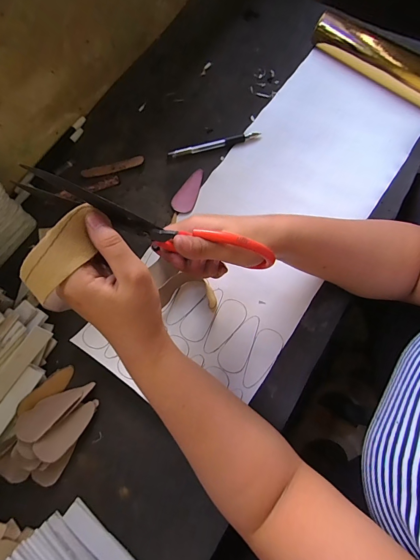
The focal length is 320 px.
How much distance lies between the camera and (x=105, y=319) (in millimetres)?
232

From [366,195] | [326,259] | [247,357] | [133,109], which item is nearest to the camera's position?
[326,259]

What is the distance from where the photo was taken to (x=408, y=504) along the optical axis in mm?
240

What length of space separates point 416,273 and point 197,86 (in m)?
0.397

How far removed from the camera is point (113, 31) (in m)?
0.439

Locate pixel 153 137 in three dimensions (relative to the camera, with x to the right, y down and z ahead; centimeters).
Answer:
(-8.4, -21.1, 46.7)

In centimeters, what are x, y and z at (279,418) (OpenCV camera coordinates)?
(7.6, 15.2, 34.7)

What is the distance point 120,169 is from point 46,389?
29.7 centimetres

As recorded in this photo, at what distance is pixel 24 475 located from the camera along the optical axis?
0.335m

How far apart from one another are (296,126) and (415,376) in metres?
0.355

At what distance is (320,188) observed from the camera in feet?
1.417

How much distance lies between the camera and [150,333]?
24.3cm

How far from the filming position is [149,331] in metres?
0.242

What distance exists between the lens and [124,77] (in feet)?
1.585

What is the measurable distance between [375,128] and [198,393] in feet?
1.463

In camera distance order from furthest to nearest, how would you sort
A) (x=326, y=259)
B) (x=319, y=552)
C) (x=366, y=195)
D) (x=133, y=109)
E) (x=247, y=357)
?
1. (x=133, y=109)
2. (x=366, y=195)
3. (x=247, y=357)
4. (x=326, y=259)
5. (x=319, y=552)

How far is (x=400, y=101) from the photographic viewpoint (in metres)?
0.467

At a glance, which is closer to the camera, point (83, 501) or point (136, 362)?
point (136, 362)

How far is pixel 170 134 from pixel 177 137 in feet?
0.043

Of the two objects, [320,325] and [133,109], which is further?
[133,109]

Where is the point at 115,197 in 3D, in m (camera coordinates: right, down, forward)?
(-0.130, -0.114, 0.437)

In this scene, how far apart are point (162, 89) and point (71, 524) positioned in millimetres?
559

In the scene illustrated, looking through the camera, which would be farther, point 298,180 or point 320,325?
point 298,180
